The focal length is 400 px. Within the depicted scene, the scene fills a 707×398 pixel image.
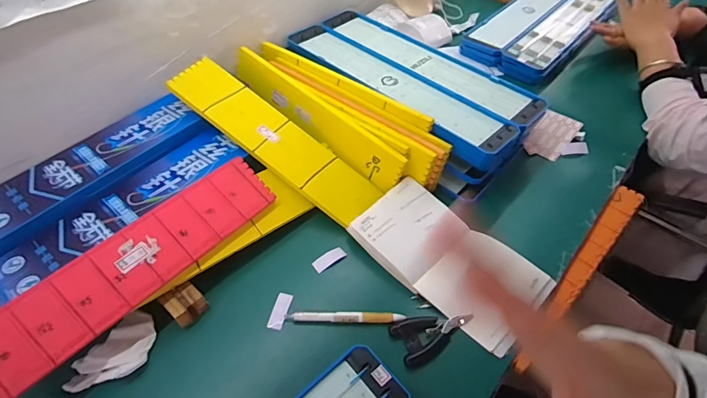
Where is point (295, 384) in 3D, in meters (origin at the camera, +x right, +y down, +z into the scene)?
(-0.064, 0.205, 0.444)

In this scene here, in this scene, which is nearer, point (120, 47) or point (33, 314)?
point (33, 314)

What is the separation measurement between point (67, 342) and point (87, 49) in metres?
0.345

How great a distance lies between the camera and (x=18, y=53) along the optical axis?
1.488ft

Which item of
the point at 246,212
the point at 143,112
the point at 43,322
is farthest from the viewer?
the point at 143,112

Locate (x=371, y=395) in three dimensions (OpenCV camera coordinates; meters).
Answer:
(0.020, 0.212, 0.433)

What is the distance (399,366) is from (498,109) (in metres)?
0.424

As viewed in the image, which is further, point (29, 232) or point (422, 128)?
point (422, 128)

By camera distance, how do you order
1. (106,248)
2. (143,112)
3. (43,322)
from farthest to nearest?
(143,112) → (106,248) → (43,322)

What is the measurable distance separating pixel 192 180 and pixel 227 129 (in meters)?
0.088

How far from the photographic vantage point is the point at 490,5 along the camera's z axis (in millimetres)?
1060

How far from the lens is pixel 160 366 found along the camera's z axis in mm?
456

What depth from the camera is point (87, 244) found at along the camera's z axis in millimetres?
473

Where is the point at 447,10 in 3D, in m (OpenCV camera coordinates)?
(0.221, -0.442, 0.939)

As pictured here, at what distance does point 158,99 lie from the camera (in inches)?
23.72

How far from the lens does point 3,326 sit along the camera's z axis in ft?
1.283

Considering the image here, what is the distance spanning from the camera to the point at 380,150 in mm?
578

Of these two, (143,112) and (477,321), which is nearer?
(477,321)

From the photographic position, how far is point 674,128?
2.145 feet

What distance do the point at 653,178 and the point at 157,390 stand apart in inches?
35.42

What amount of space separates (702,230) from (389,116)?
648 millimetres

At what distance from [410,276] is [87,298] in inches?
14.39

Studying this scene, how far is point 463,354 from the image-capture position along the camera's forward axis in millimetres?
460
